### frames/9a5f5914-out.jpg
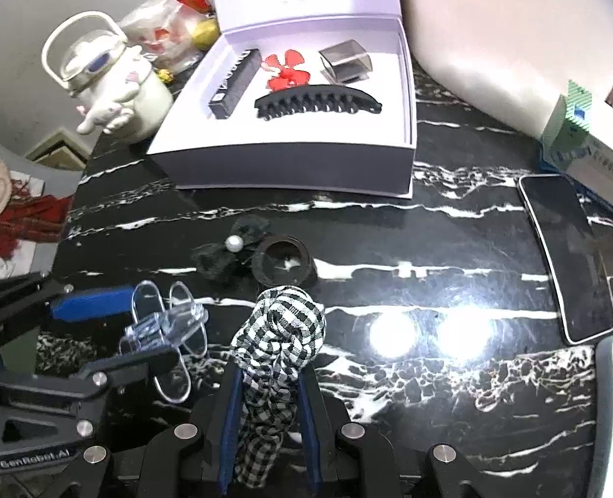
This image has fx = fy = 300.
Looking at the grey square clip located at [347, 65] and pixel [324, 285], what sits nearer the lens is pixel [324, 285].
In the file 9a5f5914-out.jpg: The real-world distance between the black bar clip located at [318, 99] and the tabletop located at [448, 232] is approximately 7.0 inches.
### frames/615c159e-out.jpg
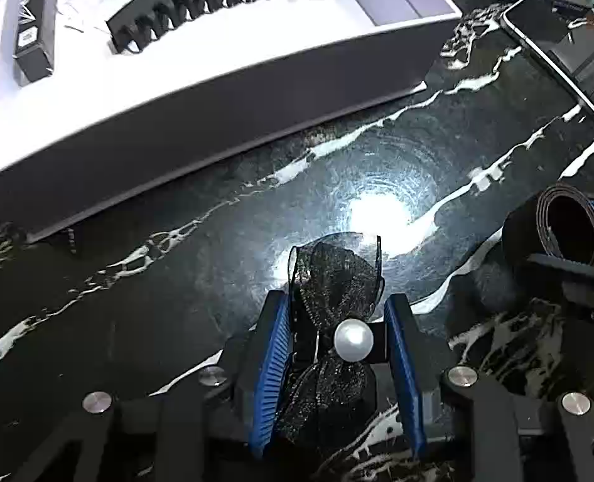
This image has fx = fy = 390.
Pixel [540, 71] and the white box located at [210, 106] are 9.1 inches apart.
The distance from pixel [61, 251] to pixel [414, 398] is 6.3 inches.
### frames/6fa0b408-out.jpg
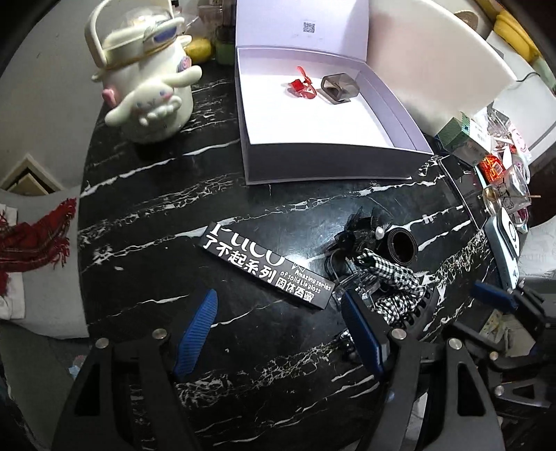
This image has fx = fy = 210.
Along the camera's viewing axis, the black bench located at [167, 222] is 7.4 inches out.
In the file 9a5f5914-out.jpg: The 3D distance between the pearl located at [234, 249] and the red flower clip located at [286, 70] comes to 8.8 inches.
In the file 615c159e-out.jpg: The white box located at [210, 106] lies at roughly 5.3 inches from the camera.
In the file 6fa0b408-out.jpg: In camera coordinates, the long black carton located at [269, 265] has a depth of 6.6 inches.
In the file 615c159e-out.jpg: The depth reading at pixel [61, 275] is 6.1 inches.
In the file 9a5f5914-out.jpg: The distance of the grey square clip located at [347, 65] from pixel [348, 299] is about 9.4 inches.
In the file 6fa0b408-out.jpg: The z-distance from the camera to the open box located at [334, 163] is 7.9 inches.
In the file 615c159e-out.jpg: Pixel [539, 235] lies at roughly 4.9 inches from the camera.
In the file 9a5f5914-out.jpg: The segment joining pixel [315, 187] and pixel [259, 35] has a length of 9.6 inches.
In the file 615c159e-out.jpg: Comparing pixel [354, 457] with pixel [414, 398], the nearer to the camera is pixel [414, 398].
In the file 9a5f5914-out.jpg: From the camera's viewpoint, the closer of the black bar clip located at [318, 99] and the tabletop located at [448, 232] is the tabletop.
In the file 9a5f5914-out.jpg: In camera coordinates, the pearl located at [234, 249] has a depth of 8.1 inches.
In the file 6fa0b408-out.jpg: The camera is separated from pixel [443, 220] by 9.4 inches.
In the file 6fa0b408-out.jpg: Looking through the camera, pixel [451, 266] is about 8.5 inches away.
